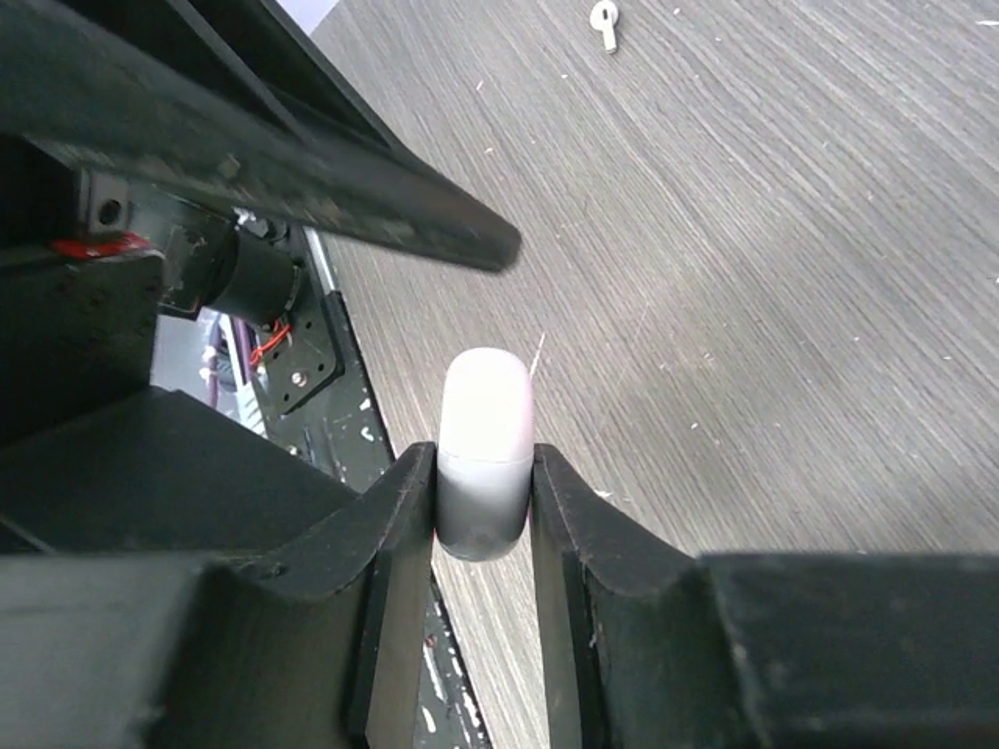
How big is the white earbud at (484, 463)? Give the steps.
Real size ≈ 4.5 cm
Endpoints: (482, 561), (488, 349)
Apparent size = √((488 - 482)² + (561 - 349)²) = 212 px
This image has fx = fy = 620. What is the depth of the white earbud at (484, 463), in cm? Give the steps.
Depth = focal length · real size / apparent size = 620 · 4.5 / 212 = 13.2 cm
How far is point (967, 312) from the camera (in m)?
0.241
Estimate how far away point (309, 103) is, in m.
0.114
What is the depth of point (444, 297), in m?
0.400
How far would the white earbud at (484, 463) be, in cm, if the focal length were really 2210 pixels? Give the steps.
Depth = focal length · real size / apparent size = 2210 · 4.5 / 212 = 46.9 cm
